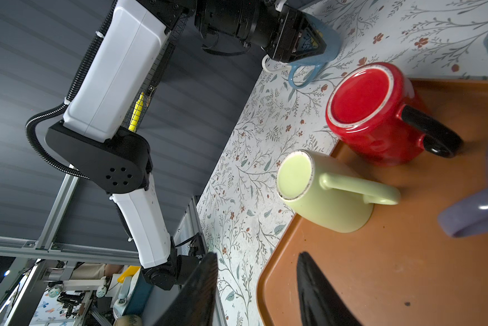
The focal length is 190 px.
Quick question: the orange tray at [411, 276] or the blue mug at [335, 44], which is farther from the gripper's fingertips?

The blue mug.

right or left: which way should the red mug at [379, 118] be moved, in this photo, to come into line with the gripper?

Left.

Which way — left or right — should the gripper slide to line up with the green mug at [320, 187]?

Right.

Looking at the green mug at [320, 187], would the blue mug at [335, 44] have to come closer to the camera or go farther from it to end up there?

Closer.

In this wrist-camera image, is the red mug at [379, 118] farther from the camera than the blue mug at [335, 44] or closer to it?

Closer.

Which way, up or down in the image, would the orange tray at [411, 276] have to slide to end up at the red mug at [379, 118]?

Up.

